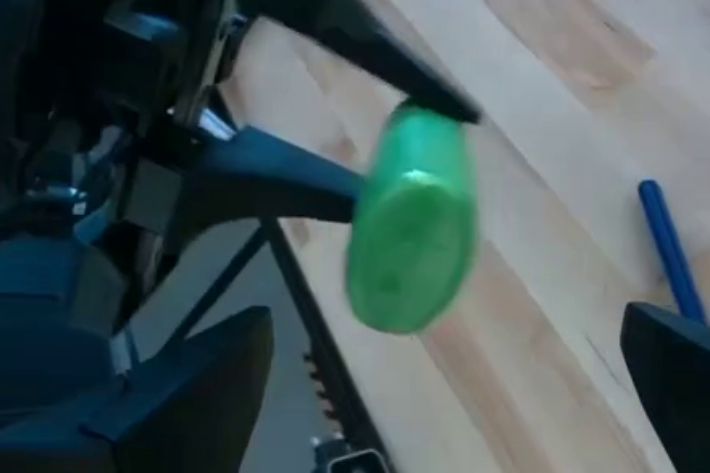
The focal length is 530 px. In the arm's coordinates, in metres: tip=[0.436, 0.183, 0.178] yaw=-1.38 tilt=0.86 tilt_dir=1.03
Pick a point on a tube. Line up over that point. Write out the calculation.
Tube: at (412, 221)
Where the gripper would land: (690, 339)
Offset right in the image ~ -0.004 m
Offset up in the image ~ 0.022 m
Image right, in the arm's axes = (cos(yaw), sin(yaw)) = (cos(-1.38), sin(-1.38)) = (0.190, -0.982)
Image up, in the arm's axes = (-sin(yaw), cos(yaw)) = (0.982, 0.190)
Move = offset right * image right + offset up * image up = -0.004 * (0.190, -0.982) + 0.022 * (0.982, 0.190) = (0.021, 0.008) m
New position = tip + move = (0.436, 0.183) + (0.021, 0.008) = (0.457, 0.191) m
Distance to move = sqrt(0.021**2 + 0.008**2) = 0.022 m
Lined up before the move (within 0.02 m)? 0.022 >= 0.02, so no
